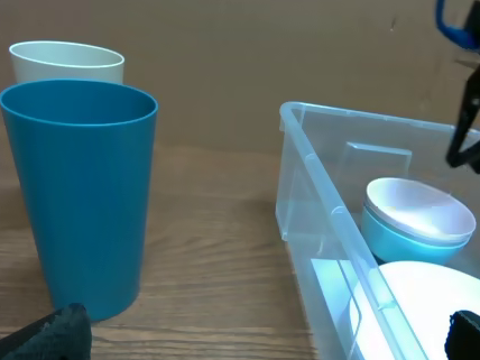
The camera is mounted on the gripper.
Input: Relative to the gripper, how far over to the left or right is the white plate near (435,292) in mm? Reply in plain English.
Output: Just about 155 mm right.
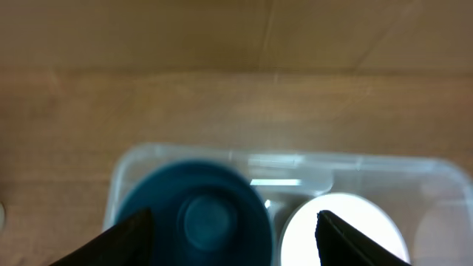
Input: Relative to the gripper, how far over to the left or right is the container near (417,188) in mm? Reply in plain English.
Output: Just about 243 mm right.
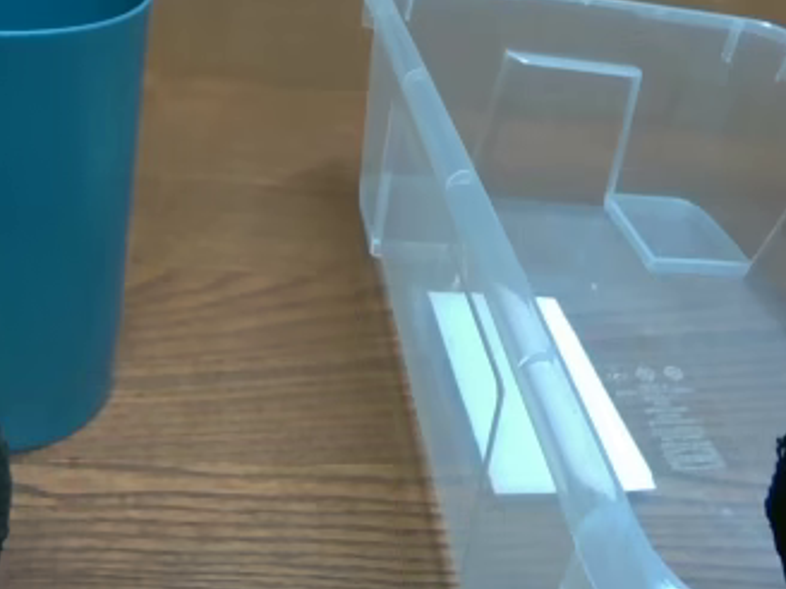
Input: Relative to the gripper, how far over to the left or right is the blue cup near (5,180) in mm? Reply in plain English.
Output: Just about 110 mm left.
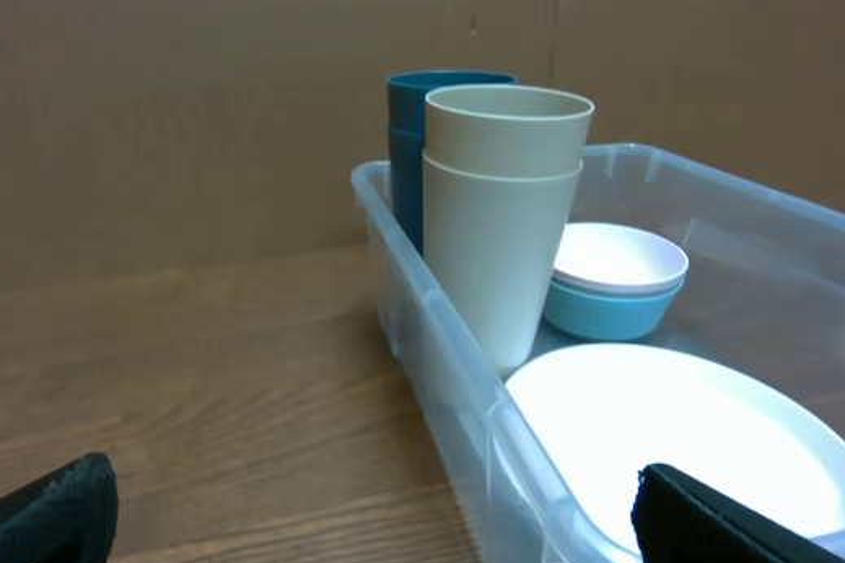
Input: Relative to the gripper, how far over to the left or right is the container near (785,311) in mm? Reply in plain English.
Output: Just about 284 mm right.
